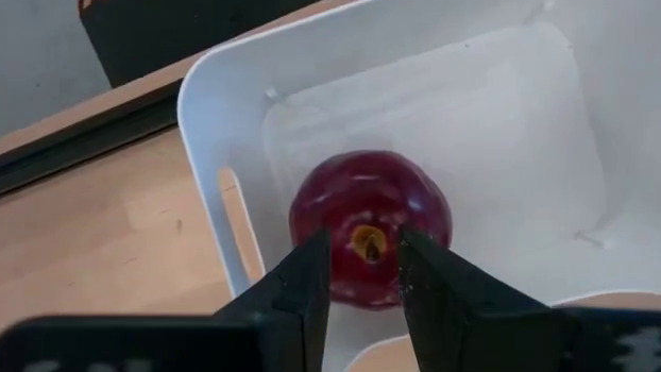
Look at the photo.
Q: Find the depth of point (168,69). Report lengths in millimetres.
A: About 209 millimeters.
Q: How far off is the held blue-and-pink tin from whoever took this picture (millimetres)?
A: No held blue-and-pink tin in view, so I can't say.
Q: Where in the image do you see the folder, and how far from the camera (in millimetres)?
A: I'd need a view that shows the folder, and this one doesn't.
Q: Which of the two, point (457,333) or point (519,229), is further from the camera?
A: Point (519,229).
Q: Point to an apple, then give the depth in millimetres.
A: (370,239), 127 millimeters
